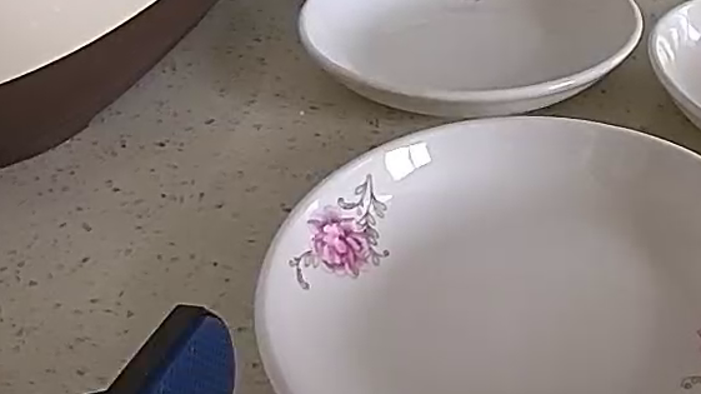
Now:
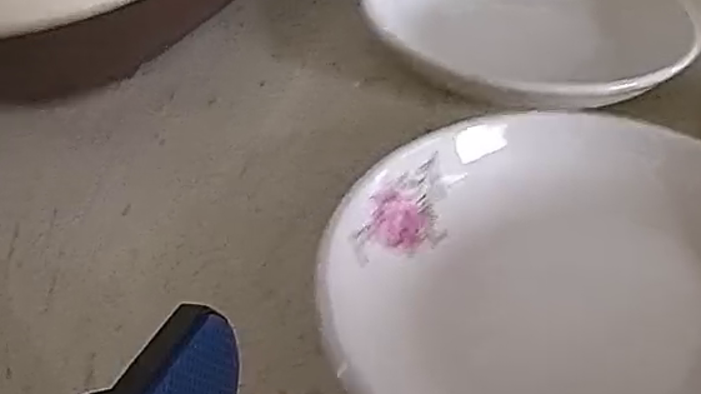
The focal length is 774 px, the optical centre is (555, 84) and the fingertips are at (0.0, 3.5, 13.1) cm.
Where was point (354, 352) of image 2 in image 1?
[297, 380]
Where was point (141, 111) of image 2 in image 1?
[96, 160]
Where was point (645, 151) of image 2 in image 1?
[576, 150]
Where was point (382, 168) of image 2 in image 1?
[318, 193]
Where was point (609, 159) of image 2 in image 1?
[540, 161]
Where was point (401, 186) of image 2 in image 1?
[340, 210]
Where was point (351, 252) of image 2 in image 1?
[292, 279]
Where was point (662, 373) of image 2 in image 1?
[613, 370]
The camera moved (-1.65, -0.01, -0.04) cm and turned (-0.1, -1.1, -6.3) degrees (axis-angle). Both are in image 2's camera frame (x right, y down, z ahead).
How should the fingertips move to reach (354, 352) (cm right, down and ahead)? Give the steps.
Same point in image 1: (297, 380)
Lens distortion: too large to triangulate
Depth ≈ 16.1 cm
Right of the camera ≈ -4.5 cm
Down from the camera ≈ 6.0 cm
Offset = (right, down, depth) − fingertips = (-4.5, 6.0, 16.1) − (0.0, 3.5, 13.1) = (-4.5, 2.5, 3.0) cm
Is that point where the fingertips would close? no
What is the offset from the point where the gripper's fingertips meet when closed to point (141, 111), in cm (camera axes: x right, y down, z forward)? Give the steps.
Same point in image 1: (96, 160)
Lens distortion: too large to triangulate
Depth ≈ 23.3 cm
Right of the camera ≈ -13.9 cm
Down from the camera ≈ 0.9 cm
Offset = (right, down, depth) − fingertips = (-13.9, 0.9, 23.3) − (0.0, 3.5, 13.1) = (-13.9, -2.6, 10.2) cm
Is that point where the fingertips would close? no
